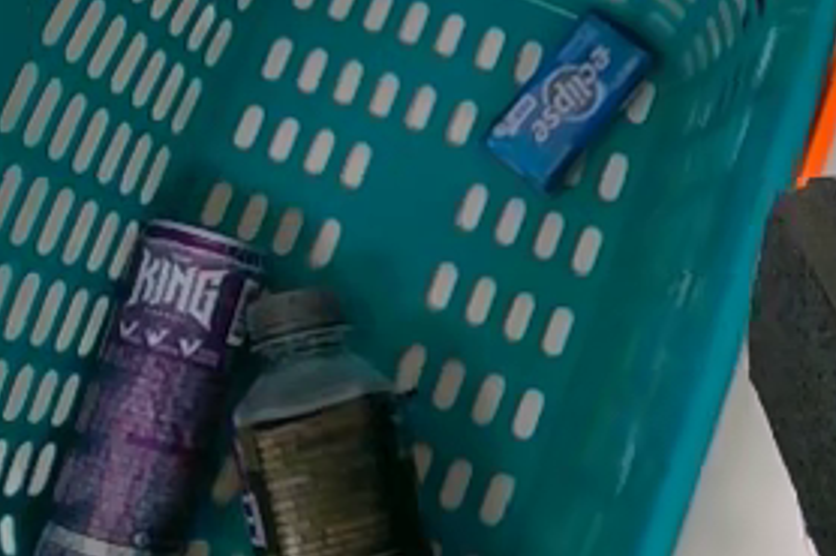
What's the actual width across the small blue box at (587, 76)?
3.8 centimetres
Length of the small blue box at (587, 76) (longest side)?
7.8 centimetres
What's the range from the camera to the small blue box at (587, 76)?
51.6 centimetres
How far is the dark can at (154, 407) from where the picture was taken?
46.3 centimetres
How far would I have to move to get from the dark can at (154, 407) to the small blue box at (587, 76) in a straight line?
22.8 centimetres
